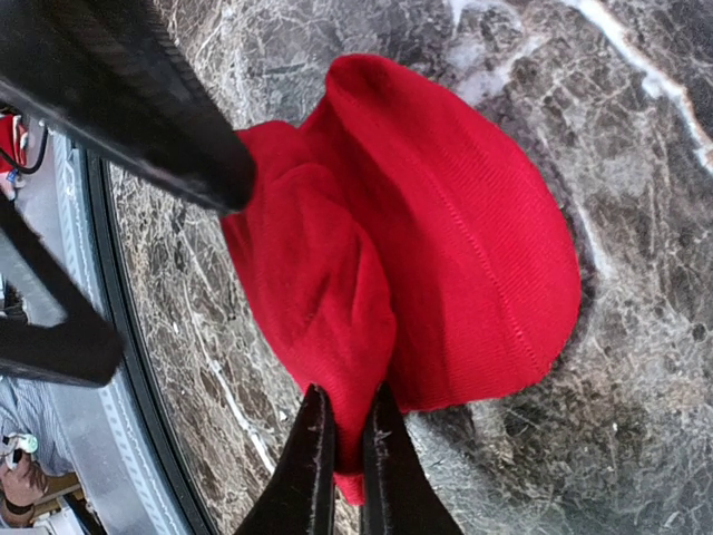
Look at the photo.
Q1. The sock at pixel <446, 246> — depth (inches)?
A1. Approximately 3.0 in.

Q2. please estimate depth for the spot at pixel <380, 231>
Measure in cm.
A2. 8.3 cm from the camera.

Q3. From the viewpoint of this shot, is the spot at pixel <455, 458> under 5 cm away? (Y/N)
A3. N

